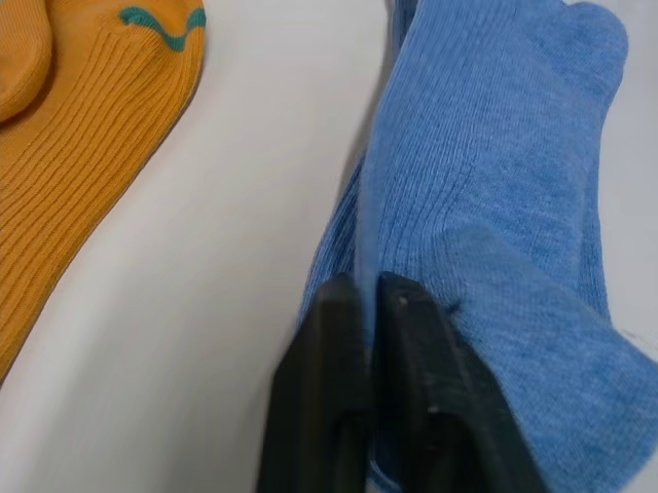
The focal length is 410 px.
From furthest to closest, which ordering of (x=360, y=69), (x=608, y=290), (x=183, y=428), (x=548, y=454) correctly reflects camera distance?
(x=360, y=69) > (x=608, y=290) > (x=183, y=428) > (x=548, y=454)

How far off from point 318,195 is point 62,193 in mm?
73

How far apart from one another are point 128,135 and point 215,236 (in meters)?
0.043

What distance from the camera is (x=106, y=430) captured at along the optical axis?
9.1cm

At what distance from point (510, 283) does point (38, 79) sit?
0.487 ft

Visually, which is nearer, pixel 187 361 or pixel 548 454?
pixel 548 454

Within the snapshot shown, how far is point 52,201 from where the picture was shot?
0.370ft

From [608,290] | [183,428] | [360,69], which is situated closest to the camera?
[183,428]

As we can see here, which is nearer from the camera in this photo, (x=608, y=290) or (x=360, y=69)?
(x=608, y=290)

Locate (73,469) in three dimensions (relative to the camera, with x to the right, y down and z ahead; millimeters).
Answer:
(-55, 49, 87)

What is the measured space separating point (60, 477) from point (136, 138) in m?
0.091

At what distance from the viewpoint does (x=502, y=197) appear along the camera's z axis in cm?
11.6

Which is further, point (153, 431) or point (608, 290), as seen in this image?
point (608, 290)

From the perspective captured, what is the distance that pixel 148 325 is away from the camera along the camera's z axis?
103 mm

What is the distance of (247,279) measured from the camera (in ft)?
0.361

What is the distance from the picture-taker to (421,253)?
0.104 m

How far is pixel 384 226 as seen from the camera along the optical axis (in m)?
0.106

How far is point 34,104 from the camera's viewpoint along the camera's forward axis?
0.129 meters

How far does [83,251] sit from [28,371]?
0.033m

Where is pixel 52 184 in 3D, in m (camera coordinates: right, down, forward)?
(-0.078, -0.017, 0.115)

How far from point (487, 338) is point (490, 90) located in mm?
87

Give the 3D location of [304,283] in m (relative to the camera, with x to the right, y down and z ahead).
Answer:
(-0.006, 0.011, 0.109)

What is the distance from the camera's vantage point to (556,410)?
0.075 metres
